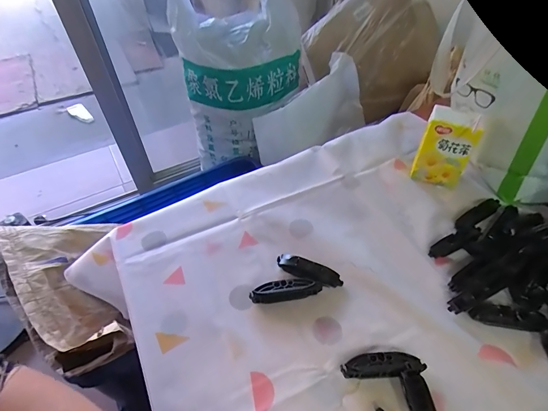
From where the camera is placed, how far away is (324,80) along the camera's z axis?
2.674 feet

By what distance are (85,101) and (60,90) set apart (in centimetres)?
11.5

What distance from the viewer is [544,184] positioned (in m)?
0.457

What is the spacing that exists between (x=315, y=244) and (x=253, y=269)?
3.33 inches

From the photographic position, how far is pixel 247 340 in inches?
14.44

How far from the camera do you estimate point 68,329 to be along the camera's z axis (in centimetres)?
63.0

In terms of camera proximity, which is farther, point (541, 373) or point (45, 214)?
point (45, 214)

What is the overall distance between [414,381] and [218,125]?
0.819 metres

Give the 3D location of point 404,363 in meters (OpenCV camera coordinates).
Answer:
(0.128, 0.155, 0.331)

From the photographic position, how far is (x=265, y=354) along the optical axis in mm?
356

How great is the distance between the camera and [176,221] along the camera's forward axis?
1.539ft

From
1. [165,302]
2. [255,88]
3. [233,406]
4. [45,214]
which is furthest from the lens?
[45,214]

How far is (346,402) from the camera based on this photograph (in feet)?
1.061

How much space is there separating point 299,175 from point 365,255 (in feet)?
0.525

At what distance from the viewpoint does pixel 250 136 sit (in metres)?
0.996

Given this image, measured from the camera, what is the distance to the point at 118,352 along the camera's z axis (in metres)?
0.610

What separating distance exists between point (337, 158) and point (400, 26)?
0.572 metres

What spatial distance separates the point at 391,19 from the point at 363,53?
0.337ft

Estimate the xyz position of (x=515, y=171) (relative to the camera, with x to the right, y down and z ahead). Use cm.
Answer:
(33.0, -4.7, 46.1)

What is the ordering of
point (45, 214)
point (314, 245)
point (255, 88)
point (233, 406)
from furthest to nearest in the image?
point (45, 214) → point (255, 88) → point (314, 245) → point (233, 406)

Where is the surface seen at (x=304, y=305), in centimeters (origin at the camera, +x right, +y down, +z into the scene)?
(3.6, 11.7, 39.1)

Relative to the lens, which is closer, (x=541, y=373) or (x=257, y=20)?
(x=541, y=373)

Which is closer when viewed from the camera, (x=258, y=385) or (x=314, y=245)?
(x=258, y=385)
